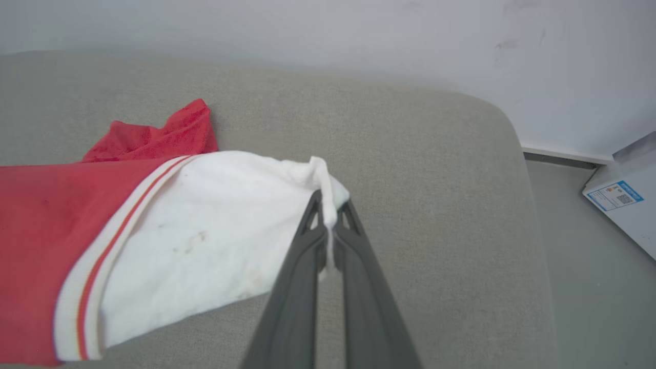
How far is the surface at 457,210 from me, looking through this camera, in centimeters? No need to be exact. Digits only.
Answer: 34
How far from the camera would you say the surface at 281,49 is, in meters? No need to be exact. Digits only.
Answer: 0.56
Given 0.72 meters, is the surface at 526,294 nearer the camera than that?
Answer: yes
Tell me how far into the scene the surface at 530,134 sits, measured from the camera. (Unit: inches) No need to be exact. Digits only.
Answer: 26
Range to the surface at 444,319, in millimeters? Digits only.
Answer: 287
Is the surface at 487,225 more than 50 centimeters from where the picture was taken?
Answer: no
